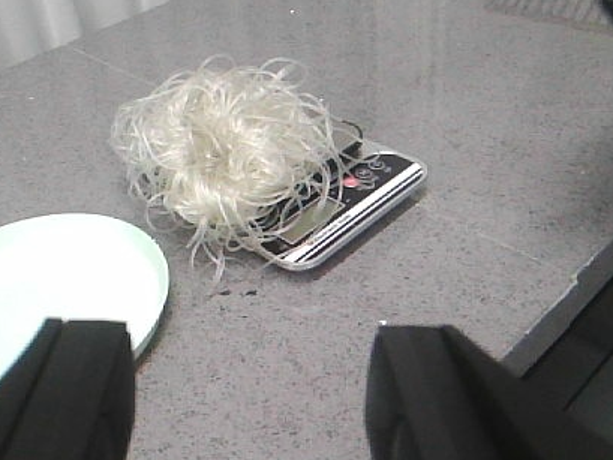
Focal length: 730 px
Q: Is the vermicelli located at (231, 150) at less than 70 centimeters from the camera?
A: yes
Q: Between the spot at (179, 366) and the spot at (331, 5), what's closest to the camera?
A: the spot at (179, 366)
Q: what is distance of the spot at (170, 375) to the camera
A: 43.1 centimeters
